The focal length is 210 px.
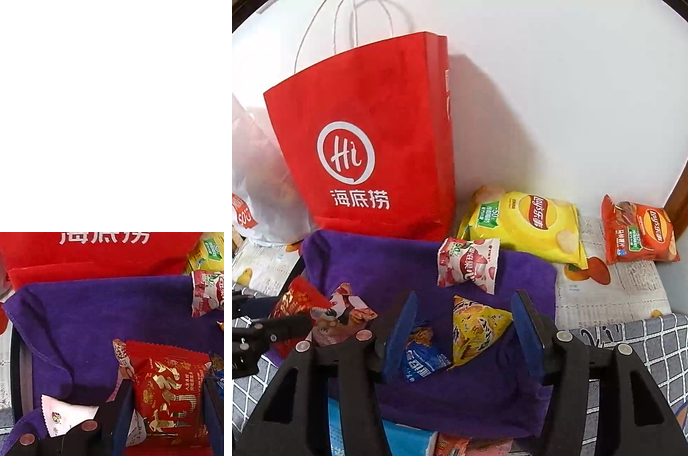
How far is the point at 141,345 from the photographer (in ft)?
0.412

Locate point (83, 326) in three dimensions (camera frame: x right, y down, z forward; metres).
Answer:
(-0.032, -0.019, 0.237)

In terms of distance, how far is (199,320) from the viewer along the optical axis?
0.837 feet

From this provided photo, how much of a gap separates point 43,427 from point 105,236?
18.8cm

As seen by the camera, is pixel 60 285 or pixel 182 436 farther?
pixel 60 285

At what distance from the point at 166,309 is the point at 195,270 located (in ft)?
0.214

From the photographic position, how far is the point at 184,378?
105 mm

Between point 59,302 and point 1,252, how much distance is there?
3.50 inches

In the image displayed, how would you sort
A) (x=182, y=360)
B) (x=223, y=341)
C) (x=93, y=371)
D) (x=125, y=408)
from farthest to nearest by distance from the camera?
(x=223, y=341)
(x=93, y=371)
(x=182, y=360)
(x=125, y=408)

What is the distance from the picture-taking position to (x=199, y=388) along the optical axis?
0.103 m

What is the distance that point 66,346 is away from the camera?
22.5 cm

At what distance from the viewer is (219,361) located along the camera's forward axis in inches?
8.55

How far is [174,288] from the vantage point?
249 mm

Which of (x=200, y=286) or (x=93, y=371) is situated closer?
(x=93, y=371)

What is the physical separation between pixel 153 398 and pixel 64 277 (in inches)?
7.26

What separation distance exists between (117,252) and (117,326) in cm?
8.2

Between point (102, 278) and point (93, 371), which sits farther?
point (102, 278)

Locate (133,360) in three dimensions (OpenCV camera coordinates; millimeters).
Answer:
(12, 9, 115)

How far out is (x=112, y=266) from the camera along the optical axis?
0.234 m

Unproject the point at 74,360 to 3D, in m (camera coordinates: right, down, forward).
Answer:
(-0.039, 0.017, 0.218)

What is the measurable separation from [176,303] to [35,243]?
0.601ft

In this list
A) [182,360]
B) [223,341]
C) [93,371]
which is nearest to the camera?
[182,360]

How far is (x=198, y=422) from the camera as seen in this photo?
0.100m
